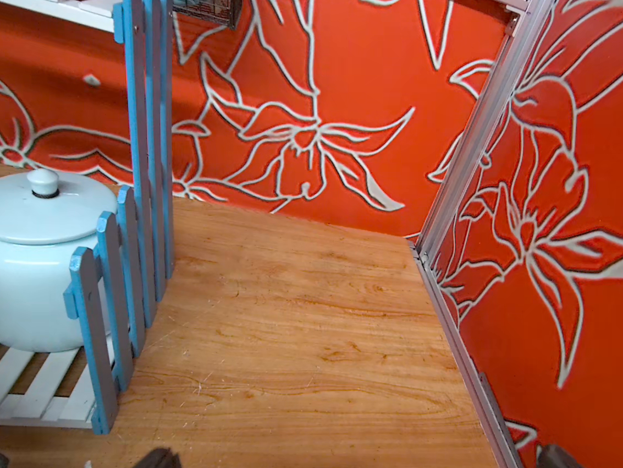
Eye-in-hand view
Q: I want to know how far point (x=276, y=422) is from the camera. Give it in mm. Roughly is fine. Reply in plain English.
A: Somewhere near 356 mm.
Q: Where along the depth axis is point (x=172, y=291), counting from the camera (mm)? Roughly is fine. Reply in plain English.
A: Looks like 466 mm.
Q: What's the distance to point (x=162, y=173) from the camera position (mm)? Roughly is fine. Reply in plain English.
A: 399 mm, roughly.
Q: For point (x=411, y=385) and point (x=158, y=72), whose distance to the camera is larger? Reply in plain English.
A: Point (x=411, y=385), by depth.
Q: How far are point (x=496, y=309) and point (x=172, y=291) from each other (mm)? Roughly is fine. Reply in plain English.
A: Straight line: 437 mm.
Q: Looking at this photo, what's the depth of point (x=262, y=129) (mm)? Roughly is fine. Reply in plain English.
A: 611 mm, roughly.
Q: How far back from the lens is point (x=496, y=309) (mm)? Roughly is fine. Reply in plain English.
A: Somewhere near 502 mm.
